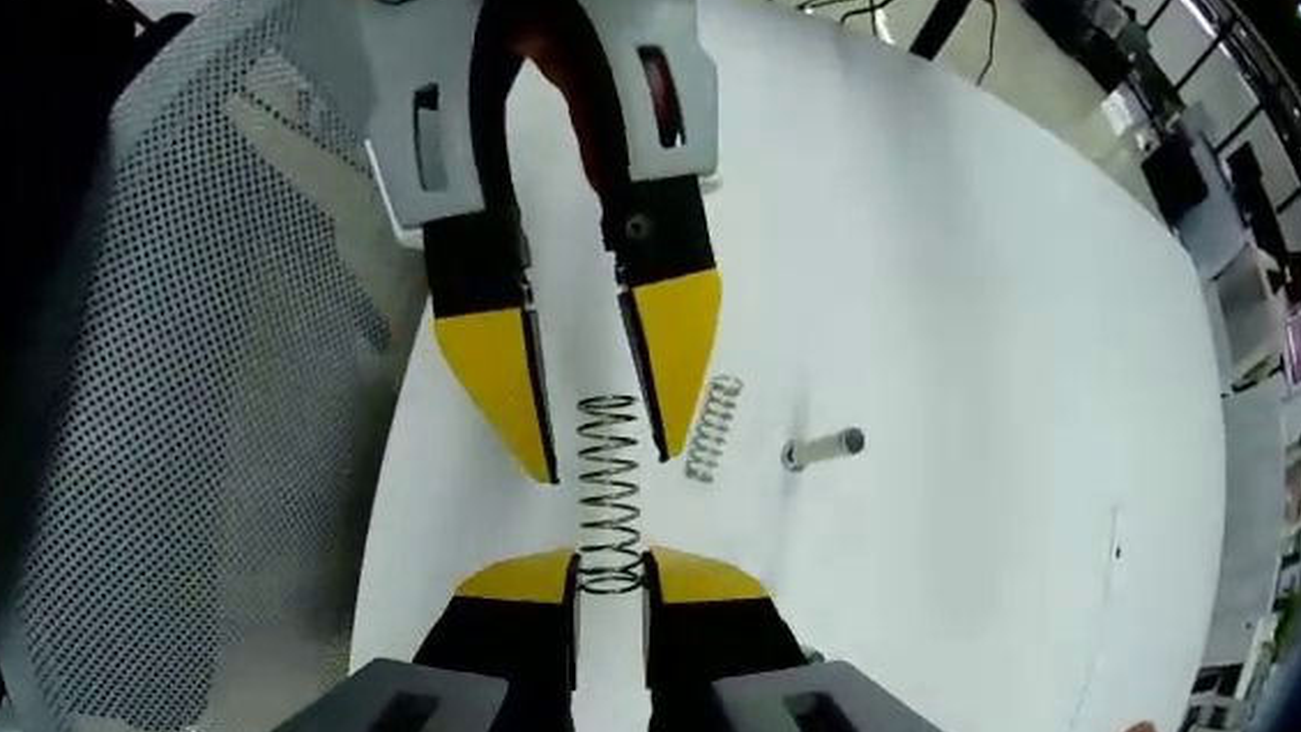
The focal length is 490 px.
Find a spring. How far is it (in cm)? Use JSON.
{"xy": [710, 431], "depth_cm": 23.1}
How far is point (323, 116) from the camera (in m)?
0.195
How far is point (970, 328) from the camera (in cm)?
26.2
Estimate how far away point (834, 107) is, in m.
0.320
